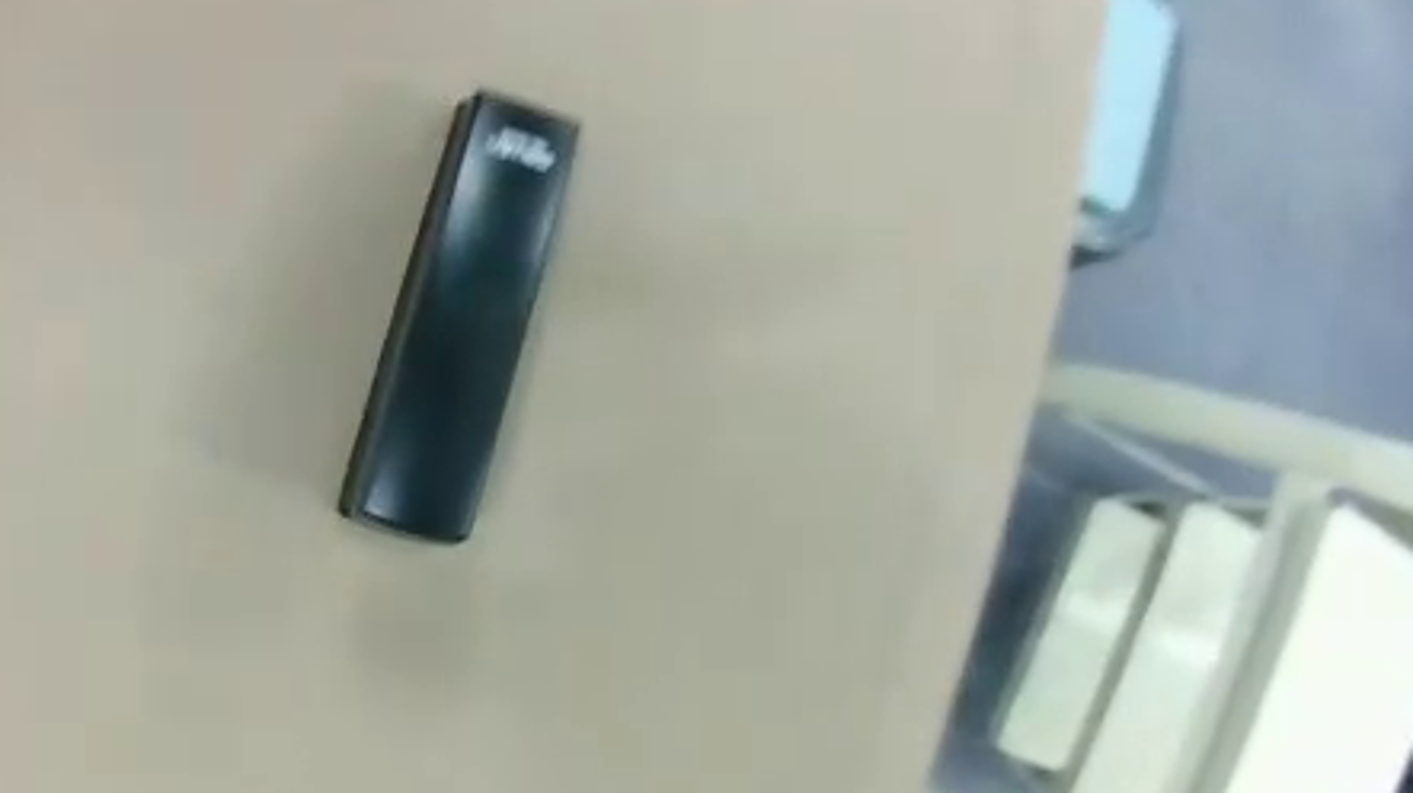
Operator: the stapler, width
Robot: 3.1 centimetres.
Operator: How far into the scene is the stapler, counting from the camera?
A: 26.8 centimetres
B: 40.8 centimetres
Robot: A: 26.8 centimetres
